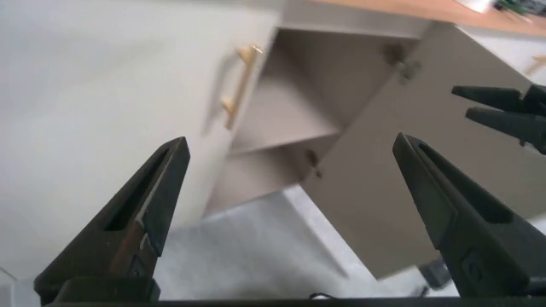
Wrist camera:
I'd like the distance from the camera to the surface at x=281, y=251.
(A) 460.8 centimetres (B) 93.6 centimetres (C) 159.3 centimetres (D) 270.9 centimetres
B
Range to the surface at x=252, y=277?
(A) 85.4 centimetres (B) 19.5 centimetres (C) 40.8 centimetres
A
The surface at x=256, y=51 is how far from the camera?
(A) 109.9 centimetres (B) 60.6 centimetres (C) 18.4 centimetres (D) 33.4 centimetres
D
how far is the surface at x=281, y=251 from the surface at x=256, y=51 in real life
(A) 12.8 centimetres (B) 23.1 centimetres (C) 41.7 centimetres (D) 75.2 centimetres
D
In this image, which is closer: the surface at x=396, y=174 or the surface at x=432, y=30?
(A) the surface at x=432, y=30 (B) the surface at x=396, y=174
A
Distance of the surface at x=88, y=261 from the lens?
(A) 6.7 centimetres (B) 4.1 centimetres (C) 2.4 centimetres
A
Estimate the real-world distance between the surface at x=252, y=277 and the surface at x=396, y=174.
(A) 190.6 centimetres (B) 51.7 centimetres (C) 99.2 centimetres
B
